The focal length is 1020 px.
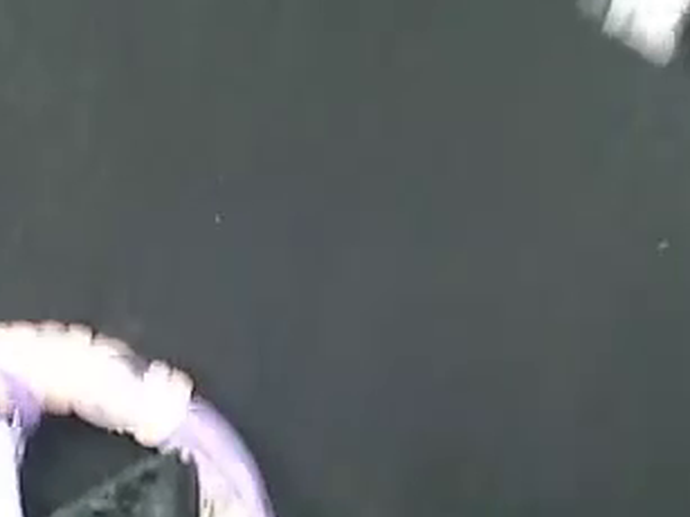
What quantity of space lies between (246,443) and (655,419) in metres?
0.107

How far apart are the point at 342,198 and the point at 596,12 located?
0.296ft

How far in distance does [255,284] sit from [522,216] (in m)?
0.073

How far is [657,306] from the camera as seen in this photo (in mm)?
272

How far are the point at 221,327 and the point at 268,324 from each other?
1.1 cm

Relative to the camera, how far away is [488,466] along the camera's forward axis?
252mm

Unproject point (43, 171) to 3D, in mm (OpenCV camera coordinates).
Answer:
(-70, -20, 233)

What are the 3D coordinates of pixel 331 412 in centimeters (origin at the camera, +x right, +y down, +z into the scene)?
(-0.3, 3.7, 24.2)

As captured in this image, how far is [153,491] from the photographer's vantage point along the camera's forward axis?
11.5 cm

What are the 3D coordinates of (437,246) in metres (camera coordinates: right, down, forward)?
(0.023, -0.003, 0.258)

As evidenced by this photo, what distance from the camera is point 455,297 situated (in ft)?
0.842

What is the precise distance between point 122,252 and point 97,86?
0.132ft

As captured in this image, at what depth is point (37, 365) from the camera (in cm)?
21.9

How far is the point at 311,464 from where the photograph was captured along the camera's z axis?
9.41 inches

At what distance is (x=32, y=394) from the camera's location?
220 millimetres

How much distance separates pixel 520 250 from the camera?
0.264 meters

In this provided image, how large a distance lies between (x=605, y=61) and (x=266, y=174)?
9.9 centimetres

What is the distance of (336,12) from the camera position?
10.25 inches
